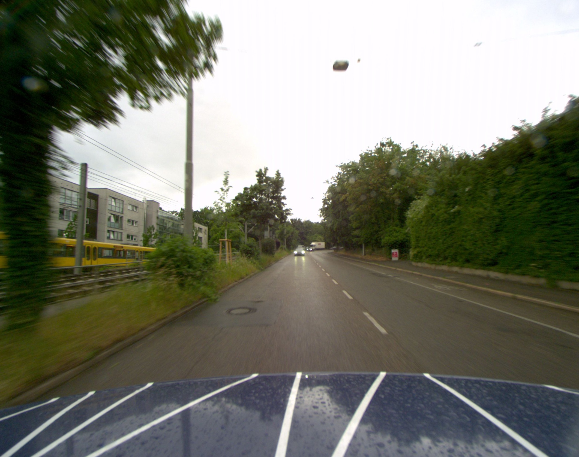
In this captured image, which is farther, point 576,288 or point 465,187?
point 465,187

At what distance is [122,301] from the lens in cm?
550

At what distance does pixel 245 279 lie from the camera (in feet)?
41.5

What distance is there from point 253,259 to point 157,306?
1224 cm

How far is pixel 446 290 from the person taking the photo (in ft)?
29.9

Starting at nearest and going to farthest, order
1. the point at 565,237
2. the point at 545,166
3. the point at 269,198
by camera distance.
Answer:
the point at 565,237
the point at 545,166
the point at 269,198

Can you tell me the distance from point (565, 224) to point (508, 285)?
9.24 ft

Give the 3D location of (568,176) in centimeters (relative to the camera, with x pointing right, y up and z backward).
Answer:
(857, 160, -743)

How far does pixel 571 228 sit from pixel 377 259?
65.7 ft

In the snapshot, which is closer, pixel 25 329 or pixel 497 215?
pixel 25 329

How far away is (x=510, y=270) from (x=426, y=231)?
22.7ft

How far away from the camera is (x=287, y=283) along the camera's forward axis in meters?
11.6

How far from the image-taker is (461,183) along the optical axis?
12.5 meters

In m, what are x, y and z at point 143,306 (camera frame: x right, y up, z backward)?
(-3.01, -1.63, -5.15)

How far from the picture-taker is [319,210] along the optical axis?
1987 inches

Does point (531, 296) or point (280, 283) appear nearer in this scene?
point (531, 296)

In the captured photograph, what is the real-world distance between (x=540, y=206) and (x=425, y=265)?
28.3ft

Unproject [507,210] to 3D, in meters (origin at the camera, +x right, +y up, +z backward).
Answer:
(8.68, 0.69, -9.63)

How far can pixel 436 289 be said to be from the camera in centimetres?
927

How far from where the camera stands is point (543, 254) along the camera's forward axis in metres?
8.04

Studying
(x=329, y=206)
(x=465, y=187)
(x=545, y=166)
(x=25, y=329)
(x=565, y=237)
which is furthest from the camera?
(x=329, y=206)

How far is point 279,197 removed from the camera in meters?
23.7

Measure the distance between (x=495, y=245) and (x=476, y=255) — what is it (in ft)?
4.22
